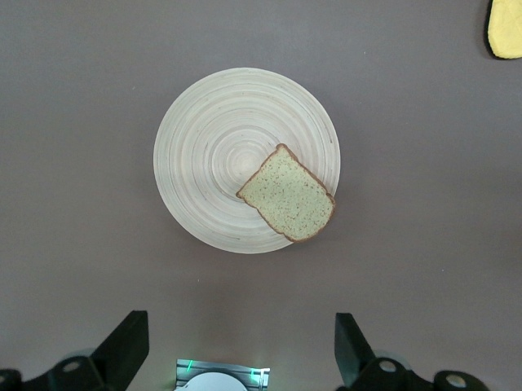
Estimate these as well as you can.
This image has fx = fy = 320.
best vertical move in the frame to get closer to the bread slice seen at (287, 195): up
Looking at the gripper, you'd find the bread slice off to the right in this shot.
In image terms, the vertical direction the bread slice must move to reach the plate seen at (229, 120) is up.
